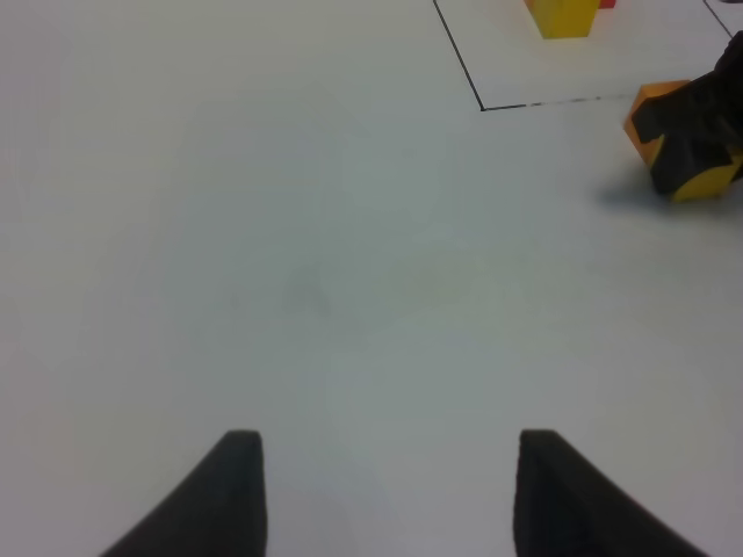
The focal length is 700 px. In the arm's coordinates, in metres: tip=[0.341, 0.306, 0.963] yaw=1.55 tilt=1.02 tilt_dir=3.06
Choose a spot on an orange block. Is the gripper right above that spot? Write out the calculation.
Orange block: at (640, 124)
Where the gripper would land: below the image
Gap right in the image ≈ 0.189 m
Gap up in the image ≈ 0.305 m
Image right, in the arm's axes = (cos(yaw), sin(yaw)) = (cos(1.55), sin(1.55)) = (0.021, 1.000)
Image up, in the arm's axes = (-sin(yaw), cos(yaw)) = (-1.000, 0.021)
Move = gap right × image right + gap up × image up = 0.189 × (0.021, 1.000) + 0.305 × (-1.000, 0.021) = (-0.301, 0.195) m
Goal = tip + move = (0.341, 0.306) + (-0.301, 0.195) = (0.040, 0.501) m
Length of the move = √((-0.301)² + 0.195²) = 0.359 m
Lined up (within 0.02 m)? 0.359 ≥ 0.02, so no
